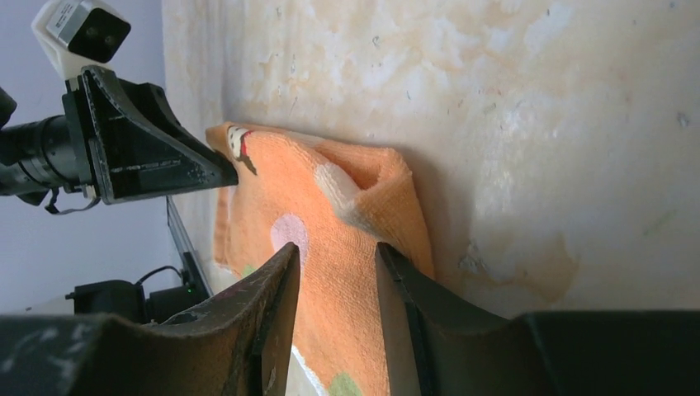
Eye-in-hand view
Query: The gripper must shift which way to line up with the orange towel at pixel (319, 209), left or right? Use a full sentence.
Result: Aligning the TCP with the orange towel requires a shift to the left.
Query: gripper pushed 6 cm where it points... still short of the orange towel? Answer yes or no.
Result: No.
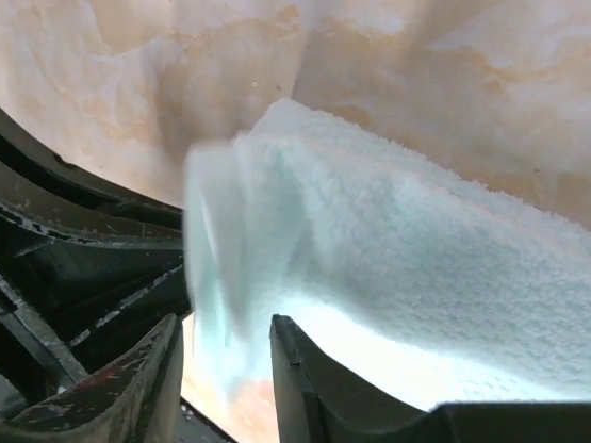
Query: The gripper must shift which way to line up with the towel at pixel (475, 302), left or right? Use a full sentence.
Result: Aligning the TCP with the towel requires a shift to the right.
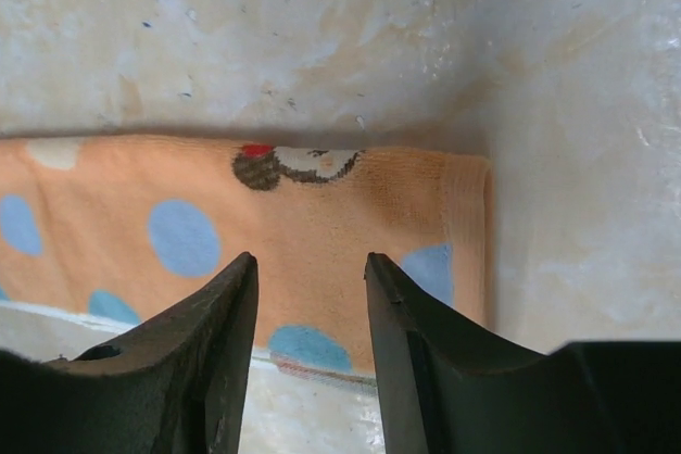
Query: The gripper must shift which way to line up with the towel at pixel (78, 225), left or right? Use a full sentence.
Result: Aligning the TCP with the towel requires a shift to the left.
